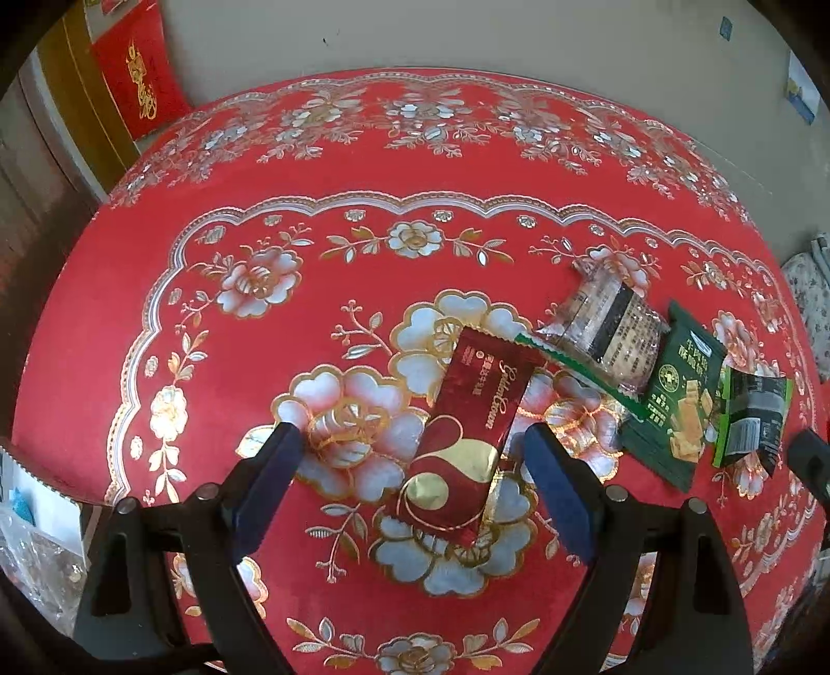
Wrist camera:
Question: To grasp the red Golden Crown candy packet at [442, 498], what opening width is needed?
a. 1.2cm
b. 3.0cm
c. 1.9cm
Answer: b

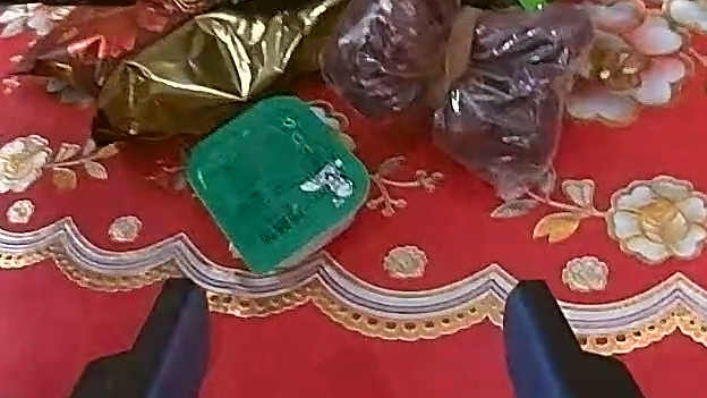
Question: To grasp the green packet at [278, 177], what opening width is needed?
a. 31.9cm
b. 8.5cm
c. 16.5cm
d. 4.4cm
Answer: d

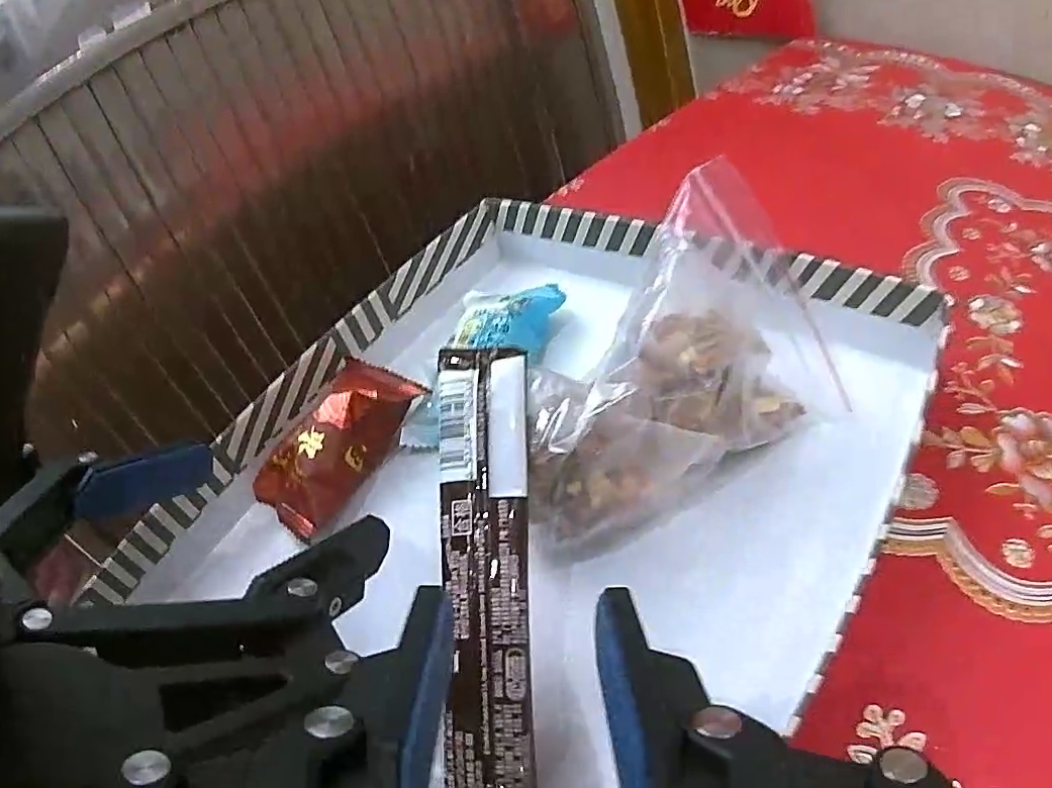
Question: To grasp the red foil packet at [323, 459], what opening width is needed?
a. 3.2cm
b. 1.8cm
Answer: a

